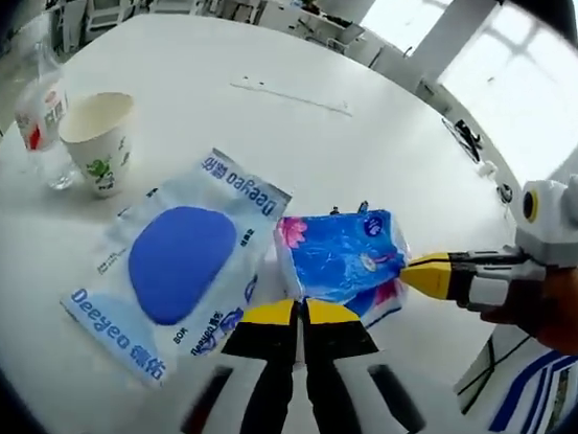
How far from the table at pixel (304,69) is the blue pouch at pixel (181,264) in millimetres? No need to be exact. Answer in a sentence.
The table at pixel (304,69) lies at a distance from the blue pouch at pixel (181,264) of about 554 mm.
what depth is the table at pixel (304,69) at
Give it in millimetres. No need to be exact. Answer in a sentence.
The table at pixel (304,69) appears at a camera distance of 491 mm.
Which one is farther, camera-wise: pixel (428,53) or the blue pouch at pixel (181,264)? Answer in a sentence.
As for pixel (428,53) and the blue pouch at pixel (181,264), the farther away is pixel (428,53).
